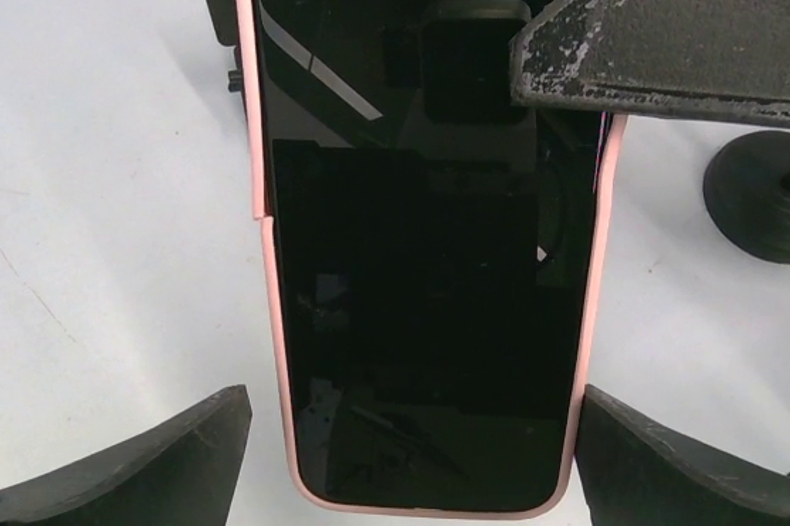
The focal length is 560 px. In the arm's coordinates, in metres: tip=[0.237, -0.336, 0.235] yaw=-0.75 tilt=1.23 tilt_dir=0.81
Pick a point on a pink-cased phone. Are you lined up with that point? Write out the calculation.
Pink-cased phone: pixel (609, 148)
Where the gripper would land if it went straight down: (406, 385)
Offset right in the image ≈ 0.042 m
Offset up in the image ≈ 0.040 m
Image right, in the arm's axes = (cos(yaw), sin(yaw)) = (cos(-0.75), sin(-0.75)) = (0.732, -0.682)
Image up, in the arm's axes = (-sin(yaw), cos(yaw)) = (0.682, 0.732)
Move = offset right × image right + offset up × image up = 0.042 × (0.732, -0.682) + 0.040 × (0.682, 0.732) = (0.058, 0.001) m
Target = tip + move = (0.237, -0.336) + (0.058, 0.001) = (0.295, -0.335) m
Length of the move = √(0.058² + 0.001²) = 0.058 m
Lined up (within 0.02 m)? 0.058 ≥ 0.02, so no
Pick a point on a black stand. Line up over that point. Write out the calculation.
Black stand: pixel (766, 204)
Where the gripper would land if it went straight down: (406, 385)
Offset right in the image ≈ 0.273 m
Offset up in the image ≈ 0.184 m
Image right, in the arm's axes = (cos(yaw), sin(yaw)) = (cos(-0.75), sin(-0.75)) = (0.732, -0.682)
Image up, in the arm's axes = (-sin(yaw), cos(yaw)) = (0.682, 0.732)
Move = offset right × image right + offset up × image up = 0.273 × (0.732, -0.682) + 0.184 × (0.682, 0.732) = (0.325, -0.051) m
Target = tip + move = (0.237, -0.336) + (0.325, -0.051) = (0.562, -0.387) m
Length of the move = √(0.325² + (-0.051)²) = 0.329 m
Lined up before moving (within 0.02 m)? 0.329 ≥ 0.02, so no
